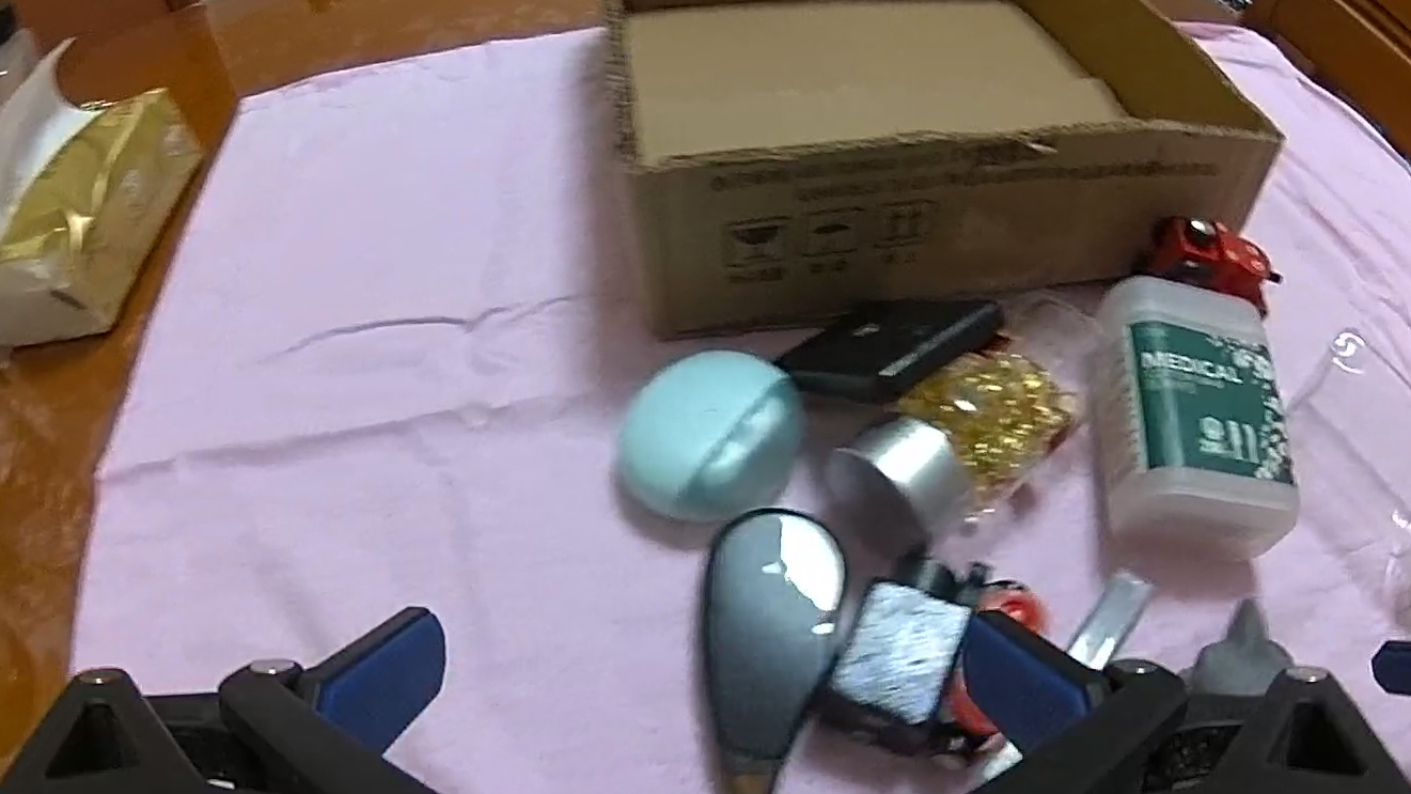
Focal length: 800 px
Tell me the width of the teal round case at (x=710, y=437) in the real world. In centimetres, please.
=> 5.7 centimetres
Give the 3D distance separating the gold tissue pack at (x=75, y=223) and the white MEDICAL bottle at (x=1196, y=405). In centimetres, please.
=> 45.4 centimetres
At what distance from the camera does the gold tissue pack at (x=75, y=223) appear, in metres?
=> 0.274 metres
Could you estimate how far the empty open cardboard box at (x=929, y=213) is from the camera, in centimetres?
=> 24.6 centimetres
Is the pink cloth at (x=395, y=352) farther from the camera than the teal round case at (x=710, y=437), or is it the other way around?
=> the pink cloth
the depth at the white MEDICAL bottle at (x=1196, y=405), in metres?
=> 0.209 metres
